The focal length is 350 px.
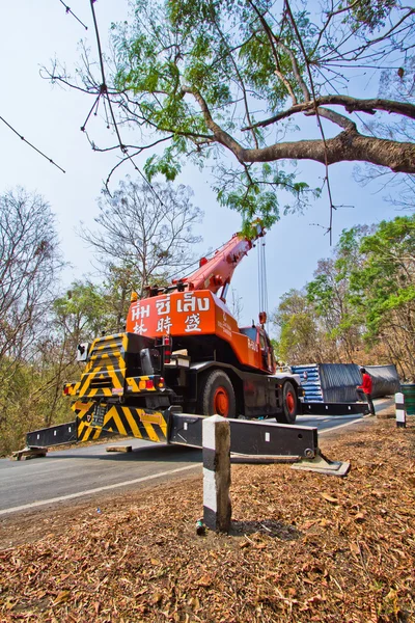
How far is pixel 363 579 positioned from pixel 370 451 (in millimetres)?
3527

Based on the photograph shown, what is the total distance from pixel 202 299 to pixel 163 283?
37.7ft

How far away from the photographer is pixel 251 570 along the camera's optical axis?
75.2 inches

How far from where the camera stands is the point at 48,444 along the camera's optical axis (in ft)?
22.2

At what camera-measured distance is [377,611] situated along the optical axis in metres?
1.69

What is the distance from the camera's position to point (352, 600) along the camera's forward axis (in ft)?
5.74

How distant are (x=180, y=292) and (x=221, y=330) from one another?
1.09m

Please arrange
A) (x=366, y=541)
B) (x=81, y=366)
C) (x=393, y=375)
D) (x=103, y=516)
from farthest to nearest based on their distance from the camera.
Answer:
1. (x=393, y=375)
2. (x=81, y=366)
3. (x=103, y=516)
4. (x=366, y=541)

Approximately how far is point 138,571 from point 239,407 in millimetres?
6004

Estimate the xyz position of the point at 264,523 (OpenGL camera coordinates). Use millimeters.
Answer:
(400, -1500, -2496)

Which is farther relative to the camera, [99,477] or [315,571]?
[99,477]

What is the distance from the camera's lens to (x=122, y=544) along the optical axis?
2.22 meters

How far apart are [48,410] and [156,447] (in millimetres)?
7405

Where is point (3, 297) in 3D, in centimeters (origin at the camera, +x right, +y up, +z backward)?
(-621, 43, -1076)

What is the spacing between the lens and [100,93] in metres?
2.62

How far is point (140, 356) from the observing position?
580 centimetres

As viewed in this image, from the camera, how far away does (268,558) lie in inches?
79.8

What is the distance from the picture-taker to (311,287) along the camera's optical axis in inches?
1608

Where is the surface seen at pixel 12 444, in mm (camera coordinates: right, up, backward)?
(-5607, -3843, -10180)

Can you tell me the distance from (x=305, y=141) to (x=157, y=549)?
16.0 ft

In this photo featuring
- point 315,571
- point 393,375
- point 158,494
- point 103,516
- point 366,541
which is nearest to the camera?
point 315,571

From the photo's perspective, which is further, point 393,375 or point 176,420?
point 393,375

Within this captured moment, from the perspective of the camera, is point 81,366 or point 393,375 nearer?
point 81,366
